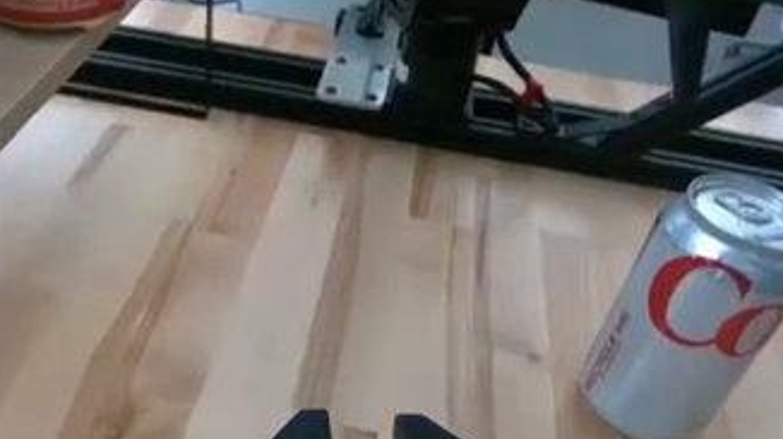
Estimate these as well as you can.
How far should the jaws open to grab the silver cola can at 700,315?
6.4 cm
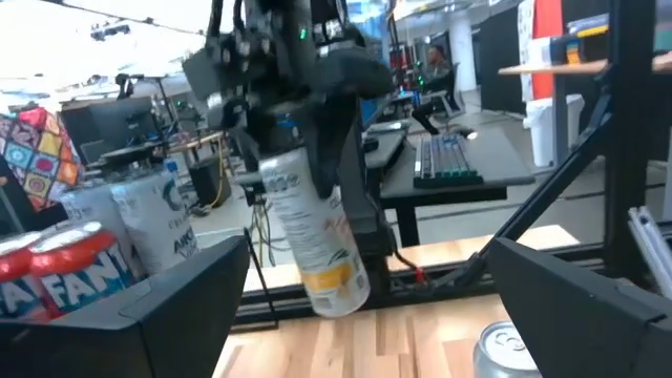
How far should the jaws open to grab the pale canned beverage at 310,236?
5.5 cm
